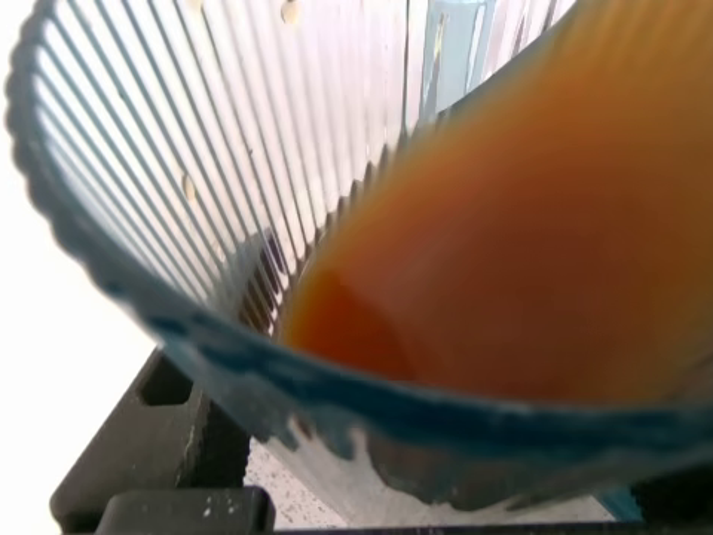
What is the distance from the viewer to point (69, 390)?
1.049 ft

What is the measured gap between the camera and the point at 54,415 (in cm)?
32.4

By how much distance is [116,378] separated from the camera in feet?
1.08

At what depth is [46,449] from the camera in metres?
0.34

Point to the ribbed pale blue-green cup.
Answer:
(210, 164)

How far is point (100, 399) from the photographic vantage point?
33.1 centimetres

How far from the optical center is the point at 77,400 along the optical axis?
32.6 centimetres

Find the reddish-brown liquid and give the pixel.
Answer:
(551, 254)

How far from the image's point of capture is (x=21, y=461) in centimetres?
33.3

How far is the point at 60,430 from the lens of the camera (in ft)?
1.09
